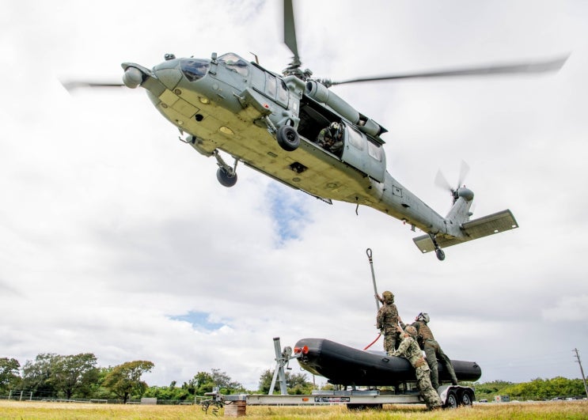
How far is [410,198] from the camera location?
14711 mm

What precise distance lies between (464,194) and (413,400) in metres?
12.1

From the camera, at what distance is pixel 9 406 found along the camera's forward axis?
11.6m

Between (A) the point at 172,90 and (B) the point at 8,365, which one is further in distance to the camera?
(B) the point at 8,365

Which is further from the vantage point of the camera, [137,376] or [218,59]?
[137,376]

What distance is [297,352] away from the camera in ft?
24.4

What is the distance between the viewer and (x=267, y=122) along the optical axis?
10031mm

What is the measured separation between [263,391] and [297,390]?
6.32 ft

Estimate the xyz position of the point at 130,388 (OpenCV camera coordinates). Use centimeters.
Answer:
(-1522, 1670, 3662)

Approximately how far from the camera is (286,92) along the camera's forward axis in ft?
35.9

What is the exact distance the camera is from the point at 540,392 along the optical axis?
51.2 meters

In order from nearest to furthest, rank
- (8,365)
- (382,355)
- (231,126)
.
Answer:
(382,355), (231,126), (8,365)

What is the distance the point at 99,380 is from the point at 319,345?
149ft

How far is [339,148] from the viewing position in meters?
11.7

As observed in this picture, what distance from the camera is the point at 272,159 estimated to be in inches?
439

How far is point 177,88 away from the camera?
9.20 meters

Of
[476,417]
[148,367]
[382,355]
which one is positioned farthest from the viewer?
[148,367]

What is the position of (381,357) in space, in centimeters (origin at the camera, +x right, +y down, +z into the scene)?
(187, 315, 834)

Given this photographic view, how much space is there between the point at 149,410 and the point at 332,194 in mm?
7958

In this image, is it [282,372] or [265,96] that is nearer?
[282,372]

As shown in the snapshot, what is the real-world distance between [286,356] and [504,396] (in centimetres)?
2419

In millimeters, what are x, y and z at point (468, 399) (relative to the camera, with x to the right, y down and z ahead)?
(4246, 4592, 9523)

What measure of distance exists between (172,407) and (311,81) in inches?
397
